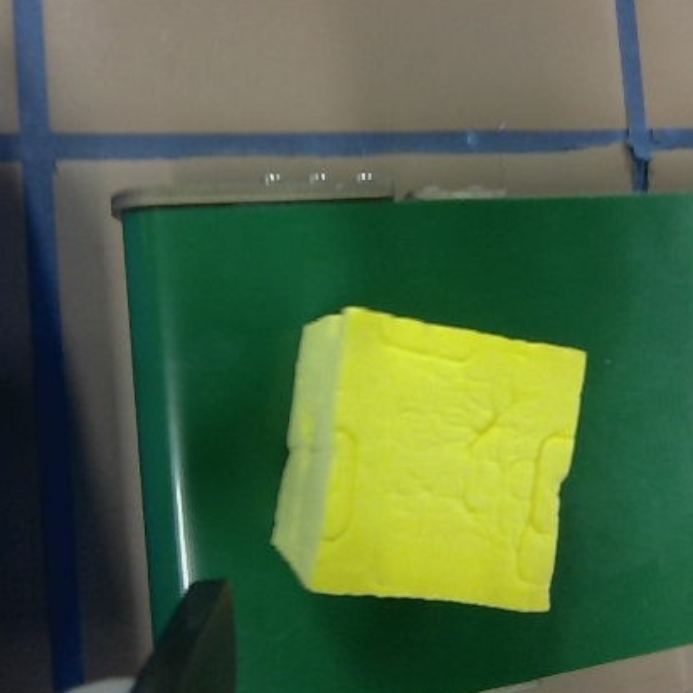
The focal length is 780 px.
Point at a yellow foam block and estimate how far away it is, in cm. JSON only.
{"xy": [431, 433], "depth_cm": 18.0}
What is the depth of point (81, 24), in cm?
28.5
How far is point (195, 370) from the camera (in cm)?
22.0
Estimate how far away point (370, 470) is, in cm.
17.6
